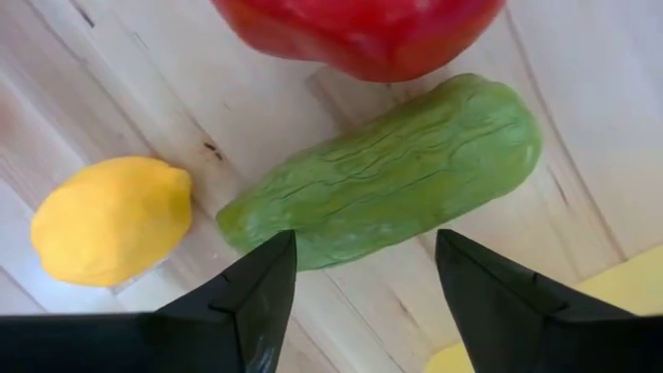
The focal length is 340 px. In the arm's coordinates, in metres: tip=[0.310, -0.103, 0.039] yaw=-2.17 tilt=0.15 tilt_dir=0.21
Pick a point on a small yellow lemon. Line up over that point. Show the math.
Small yellow lemon: at (109, 217)
Going straight down, the gripper lands at: (369, 233)
Error right in the image ≈ -0.095 m
Error up in the image ≈ 0.004 m
Image right, in the arm's axes = (cos(yaw), sin(yaw)) = (cos(-2.17), sin(-2.17)) = (-0.564, -0.826)
Image up, in the arm's axes = (-sin(yaw), cos(yaw)) = (0.826, -0.564)
Move = error right · image right + error up · image up = -0.095 · (-0.564, -0.826) + 0.004 · (0.826, -0.564) = (0.057, 0.076) m
New position = tip + move = (0.310, -0.103) + (0.057, 0.076) = (0.367, -0.027) m
Length of the move = √(0.057² + 0.076²) = 0.095 m
Lined up already (within 0.02 m)? 0.095 ≥ 0.02, so no
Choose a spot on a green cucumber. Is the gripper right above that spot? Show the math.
Green cucumber: at (383, 177)
Going straight down, the gripper lands at: (369, 233)
Error right in the image ≈ 0.004 m
Error up in the image ≈ 0.020 m
Image right, in the arm's axes = (cos(yaw), sin(yaw)) = (cos(-2.17), sin(-2.17)) = (-0.564, -0.826)
Image up, in the arm's axes = (-sin(yaw), cos(yaw)) = (0.826, -0.564)
Move = error right · image right + error up · image up = 0.004 · (-0.564, -0.826) + 0.020 · (0.826, -0.564) = (0.014, -0.015) m
New position = tip + move = (0.310, -0.103) + (0.014, -0.015) = (0.324, -0.118) m
Length of the move = √(0.014² + (-0.015)²) = 0.021 m
Lined up (within 0.02 m)? 0.021 ≥ 0.02, so no
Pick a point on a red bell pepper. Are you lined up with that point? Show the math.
Red bell pepper: at (362, 25)
Going straight down, the gripper lands at: (369, 233)
Error right in the image ≈ -0.002 m
Error up in the image ≈ 0.059 m
Image right, in the arm's axes = (cos(yaw), sin(yaw)) = (cos(-2.17), sin(-2.17)) = (-0.564, -0.826)
Image up, in the arm's axes = (-sin(yaw), cos(yaw)) = (0.826, -0.564)
Move = error right · image right + error up · image up = -0.002 · (-0.564, -0.826) + 0.059 · (0.826, -0.564) = (0.050, -0.032) m
New position = tip + move = (0.310, -0.103) + (0.050, -0.032) = (0.360, -0.135) m
Length of the move = √(0.050² + (-0.032)²) = 0.059 m
Lined up (within 0.02 m)? 0.059 ≥ 0.02, so no
